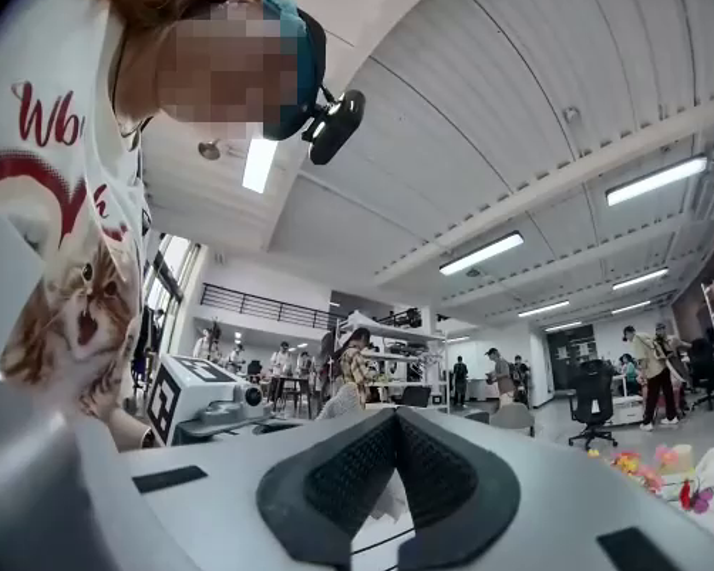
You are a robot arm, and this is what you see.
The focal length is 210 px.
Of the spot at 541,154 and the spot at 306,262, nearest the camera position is the spot at 541,154.
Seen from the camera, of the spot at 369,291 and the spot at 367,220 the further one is the spot at 369,291.
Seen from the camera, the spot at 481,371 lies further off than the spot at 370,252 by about 89 cm.
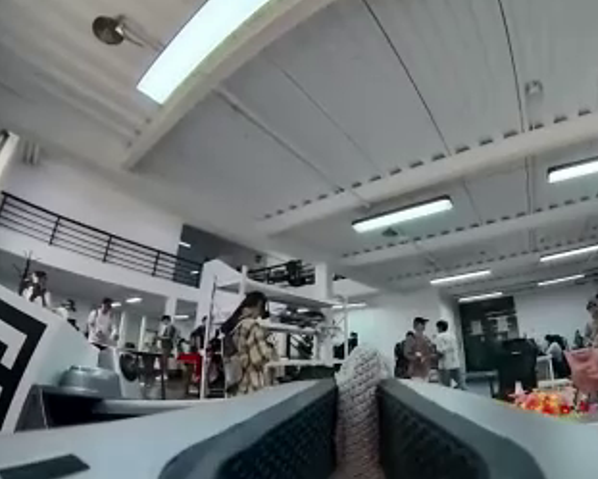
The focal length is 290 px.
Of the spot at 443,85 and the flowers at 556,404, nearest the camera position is the flowers at 556,404.
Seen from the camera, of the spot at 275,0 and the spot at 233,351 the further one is the spot at 233,351.
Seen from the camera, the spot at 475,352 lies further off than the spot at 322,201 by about 165 cm.
